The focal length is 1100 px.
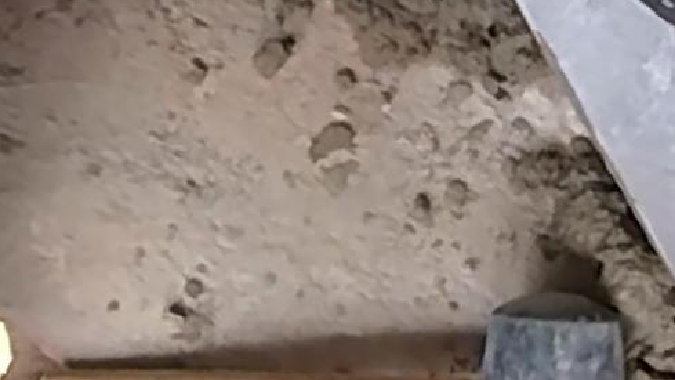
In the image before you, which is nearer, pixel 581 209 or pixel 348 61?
pixel 581 209

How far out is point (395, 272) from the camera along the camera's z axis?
606 millimetres

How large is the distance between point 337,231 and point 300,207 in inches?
0.97

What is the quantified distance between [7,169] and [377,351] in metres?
0.231

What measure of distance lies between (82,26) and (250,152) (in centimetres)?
12.5

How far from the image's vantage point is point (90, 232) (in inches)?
24.99

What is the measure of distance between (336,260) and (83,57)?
189 mm

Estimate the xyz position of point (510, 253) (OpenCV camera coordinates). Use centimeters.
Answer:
(9.4, 3.5, 59.5)

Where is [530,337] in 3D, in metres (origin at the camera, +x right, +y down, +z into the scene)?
(0.090, 0.070, 0.511)

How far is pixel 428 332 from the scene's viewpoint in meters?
0.595

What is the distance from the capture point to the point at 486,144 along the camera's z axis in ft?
1.986

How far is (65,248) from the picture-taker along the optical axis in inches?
25.00

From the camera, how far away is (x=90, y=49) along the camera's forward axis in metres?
0.660

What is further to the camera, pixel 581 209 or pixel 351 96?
pixel 351 96

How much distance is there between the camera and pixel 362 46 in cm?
63.2

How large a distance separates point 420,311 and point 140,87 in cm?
20.6

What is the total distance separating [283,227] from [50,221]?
12.8 cm

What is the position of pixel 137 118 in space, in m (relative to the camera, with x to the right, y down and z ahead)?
(-0.111, -0.041, 0.648)

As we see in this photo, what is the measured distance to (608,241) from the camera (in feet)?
1.766

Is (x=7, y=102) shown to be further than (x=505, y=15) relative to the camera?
Yes

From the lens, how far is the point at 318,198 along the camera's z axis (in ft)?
2.039
